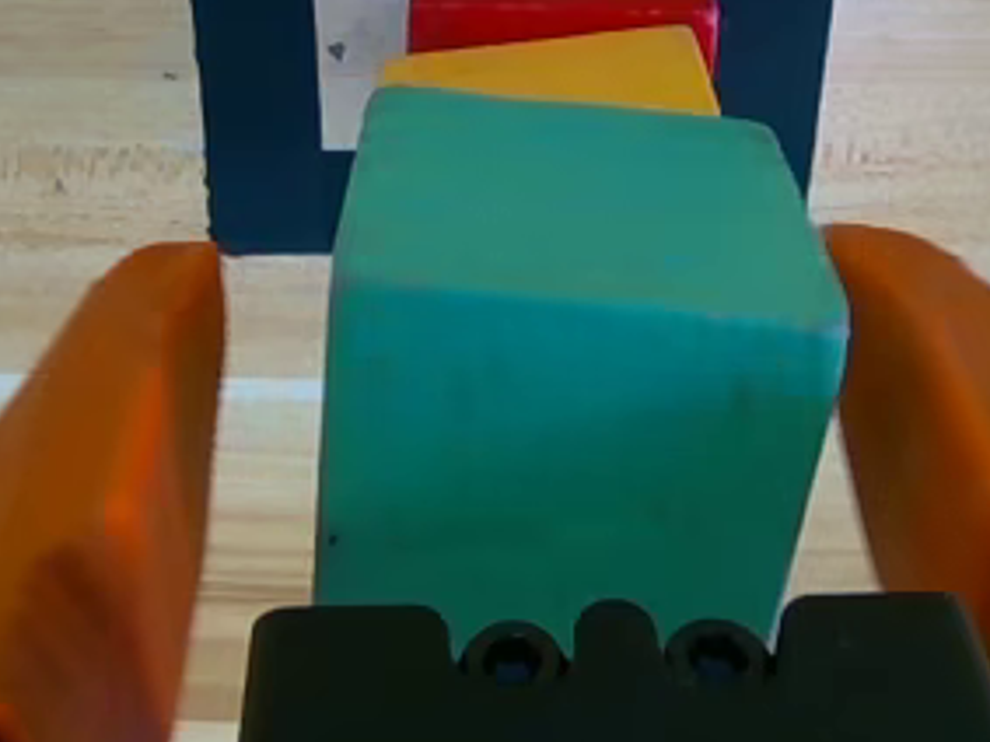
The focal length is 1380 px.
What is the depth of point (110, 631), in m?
0.104
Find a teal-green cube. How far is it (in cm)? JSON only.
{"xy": [585, 348], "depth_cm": 11.0}
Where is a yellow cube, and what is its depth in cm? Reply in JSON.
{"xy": [624, 68], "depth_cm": 16.0}
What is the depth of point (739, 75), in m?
0.222
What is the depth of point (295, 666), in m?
0.077
